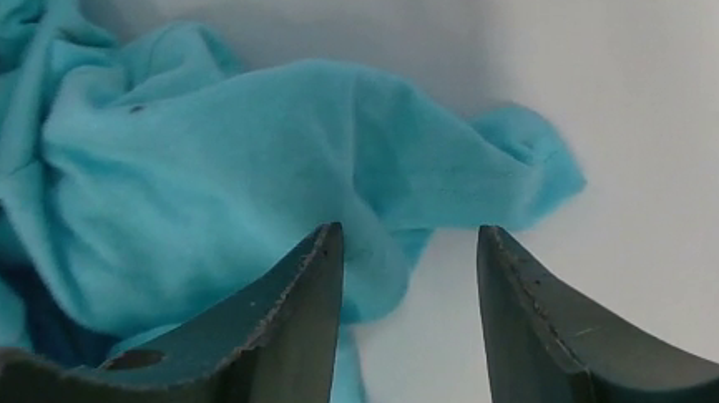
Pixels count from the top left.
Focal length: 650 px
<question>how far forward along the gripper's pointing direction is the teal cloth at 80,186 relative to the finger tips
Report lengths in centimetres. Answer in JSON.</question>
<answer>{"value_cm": 1.3}</answer>
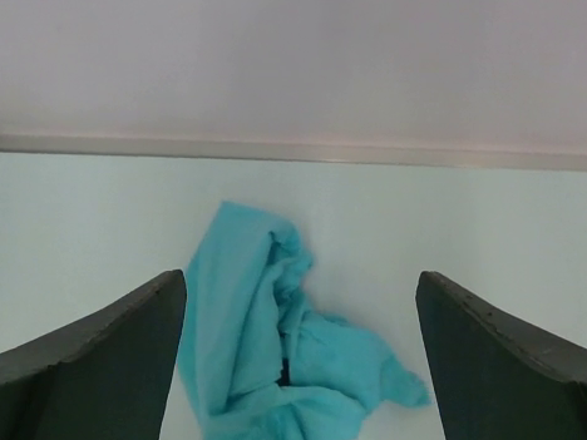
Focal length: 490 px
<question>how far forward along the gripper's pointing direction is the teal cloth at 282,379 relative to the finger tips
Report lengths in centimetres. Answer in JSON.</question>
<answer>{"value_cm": 8.4}</answer>
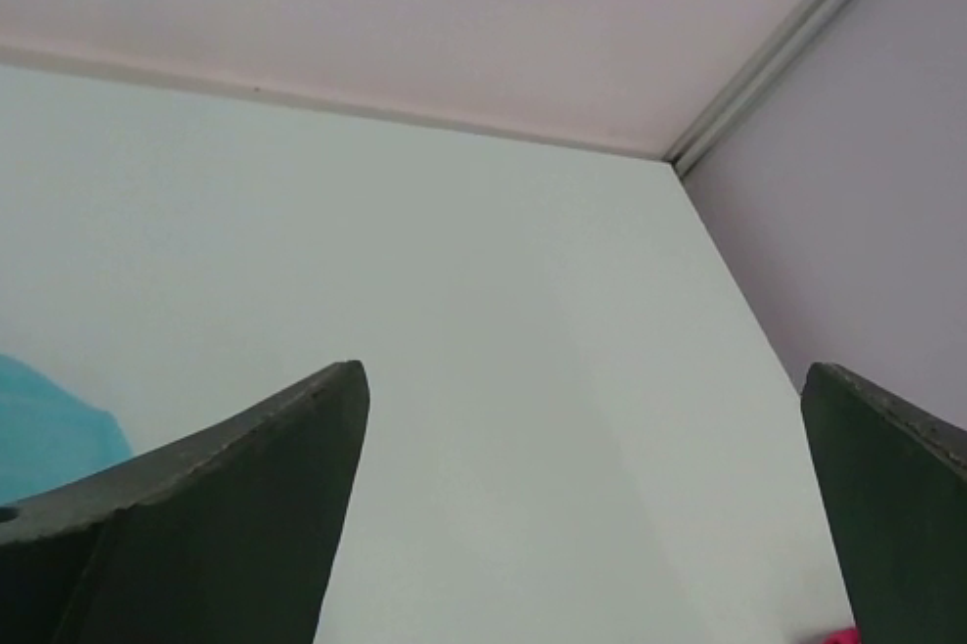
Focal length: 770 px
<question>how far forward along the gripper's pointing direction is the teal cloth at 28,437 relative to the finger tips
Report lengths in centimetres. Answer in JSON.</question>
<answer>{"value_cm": 6.9}</answer>
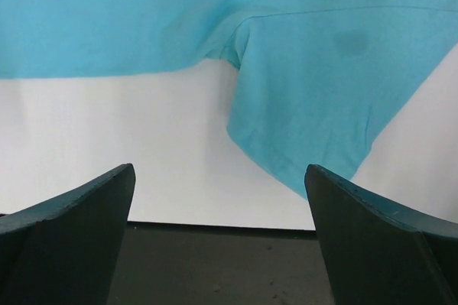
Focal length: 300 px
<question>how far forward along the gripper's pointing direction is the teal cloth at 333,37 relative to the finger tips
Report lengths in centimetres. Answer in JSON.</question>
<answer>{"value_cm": 12.9}</answer>
